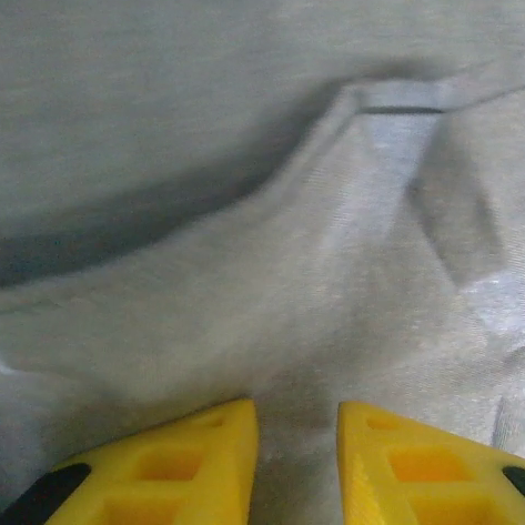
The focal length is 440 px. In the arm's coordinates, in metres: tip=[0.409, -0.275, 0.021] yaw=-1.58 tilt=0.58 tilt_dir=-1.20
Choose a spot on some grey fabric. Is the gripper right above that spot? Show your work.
Grey fabric: pixel (440, 264)
Spot straight below the gripper: (292, 419)
Error right in the image ≈ 0.040 m
Error up in the image ≈ 0.029 m
Image right, in the arm's axes = (cos(yaw), sin(yaw)) = (cos(-1.58), sin(-1.58)) = (-0.009, -1.000)
Image up, in the arm's axes = (-sin(yaw), cos(yaw)) = (1.000, -0.009)
Move = error right × image right + error up × image up = 0.040 × (-0.009, -1.000) + 0.029 × (1.000, -0.009) = (0.029, -0.040) m
New position = tip + move = (0.409, -0.275) + (0.029, -0.040) = (0.438, -0.315) m
Length of the move = √(0.029² + (-0.040)²) = 0.049 m
Lined up (within 0.02 m)? 0.049 ≥ 0.02, so no
